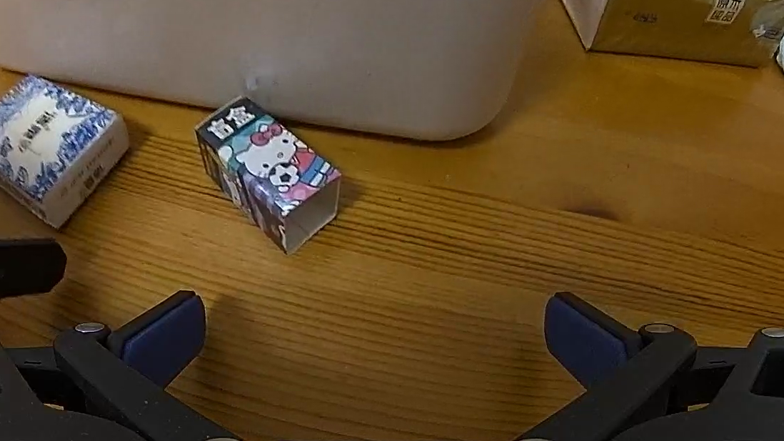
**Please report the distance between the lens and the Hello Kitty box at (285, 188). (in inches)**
6.5 in

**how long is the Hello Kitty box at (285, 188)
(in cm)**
5.6 cm

